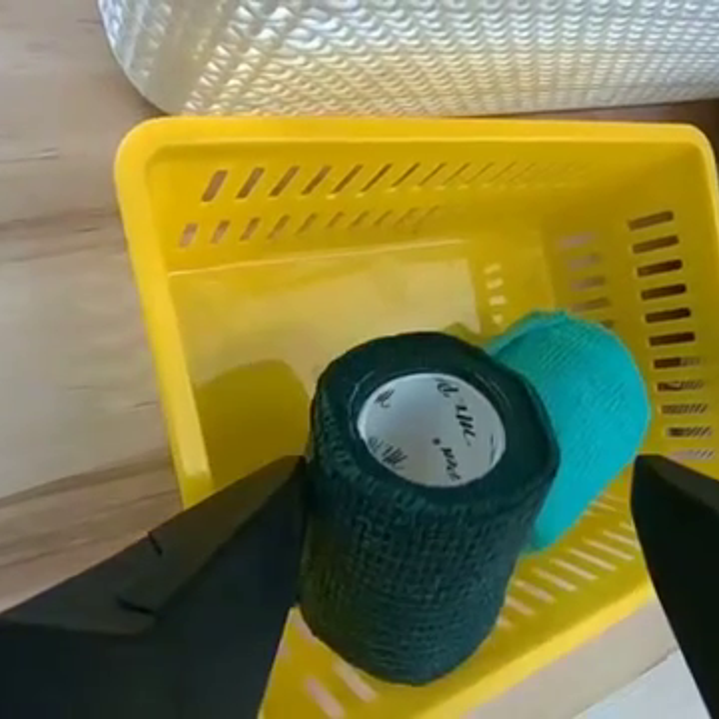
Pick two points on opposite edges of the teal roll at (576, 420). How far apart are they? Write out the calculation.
Real size ≈ 4.6 cm
Endpoints: (555, 312), (593, 502)
Apparent size = sqrt((593 - 555)^2 + (502 - 312)^2) = 194 px
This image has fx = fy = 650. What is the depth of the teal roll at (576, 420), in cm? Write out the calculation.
Depth = focal length * real size / apparent size = 650 * 4.6 / 194 = 15.4 cm
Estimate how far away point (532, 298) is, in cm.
20.4
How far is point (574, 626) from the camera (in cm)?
13.6
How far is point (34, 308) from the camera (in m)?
0.138
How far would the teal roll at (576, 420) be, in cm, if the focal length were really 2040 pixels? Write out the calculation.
Depth = focal length * real size / apparent size = 2040 * 4.6 / 194 = 48.4 cm
